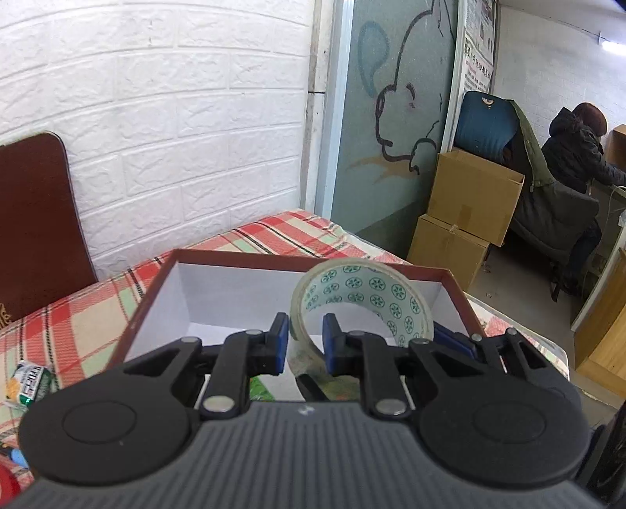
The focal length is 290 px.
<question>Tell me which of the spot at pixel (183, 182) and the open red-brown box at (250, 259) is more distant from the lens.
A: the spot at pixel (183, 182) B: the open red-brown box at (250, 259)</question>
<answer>A: the spot at pixel (183, 182)</answer>
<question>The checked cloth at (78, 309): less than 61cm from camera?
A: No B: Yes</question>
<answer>B: Yes</answer>
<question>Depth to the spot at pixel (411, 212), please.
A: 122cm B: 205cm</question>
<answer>A: 122cm</answer>
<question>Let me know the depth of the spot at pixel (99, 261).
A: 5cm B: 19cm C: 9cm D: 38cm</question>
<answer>D: 38cm</answer>
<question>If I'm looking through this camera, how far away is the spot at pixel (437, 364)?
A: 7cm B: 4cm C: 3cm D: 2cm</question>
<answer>A: 7cm</answer>
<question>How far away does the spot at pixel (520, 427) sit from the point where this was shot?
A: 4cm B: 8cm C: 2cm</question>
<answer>A: 4cm</answer>
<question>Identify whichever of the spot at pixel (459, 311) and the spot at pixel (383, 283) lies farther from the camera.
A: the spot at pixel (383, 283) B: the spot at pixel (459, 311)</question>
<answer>B: the spot at pixel (459, 311)</answer>
